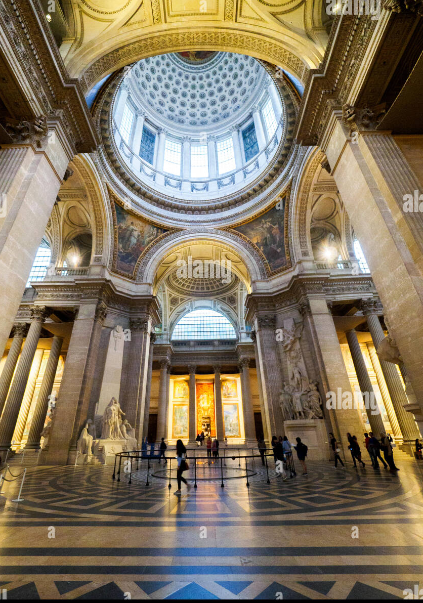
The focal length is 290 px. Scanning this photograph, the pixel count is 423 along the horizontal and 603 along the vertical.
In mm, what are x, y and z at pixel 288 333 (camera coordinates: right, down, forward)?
(4190, 1724, 16209)

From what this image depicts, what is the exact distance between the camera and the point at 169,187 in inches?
881

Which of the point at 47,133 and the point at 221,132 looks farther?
the point at 221,132

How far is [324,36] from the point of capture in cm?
824

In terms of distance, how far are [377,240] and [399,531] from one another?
472 cm

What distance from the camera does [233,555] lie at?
3.07 meters

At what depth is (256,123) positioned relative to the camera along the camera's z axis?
22.8 meters

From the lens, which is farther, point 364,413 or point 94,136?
point 364,413

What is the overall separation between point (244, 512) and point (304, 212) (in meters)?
15.7

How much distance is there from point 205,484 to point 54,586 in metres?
5.76

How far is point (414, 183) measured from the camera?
5.81 meters

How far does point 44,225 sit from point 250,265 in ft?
46.0

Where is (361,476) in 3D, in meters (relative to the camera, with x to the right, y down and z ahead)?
(3.96, 4.61, 8.02)

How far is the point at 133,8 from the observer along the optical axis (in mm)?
8106

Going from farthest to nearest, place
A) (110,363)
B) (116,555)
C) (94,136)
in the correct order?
(110,363), (94,136), (116,555)

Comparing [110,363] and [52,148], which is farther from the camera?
[110,363]

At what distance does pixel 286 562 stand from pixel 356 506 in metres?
2.80

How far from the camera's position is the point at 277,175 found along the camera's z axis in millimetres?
18145

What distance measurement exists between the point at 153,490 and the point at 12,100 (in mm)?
9171

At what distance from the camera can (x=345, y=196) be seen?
7.09 metres

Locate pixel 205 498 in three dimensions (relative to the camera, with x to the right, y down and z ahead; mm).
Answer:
(-133, 3854, 5872)

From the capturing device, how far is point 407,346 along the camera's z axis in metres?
5.12
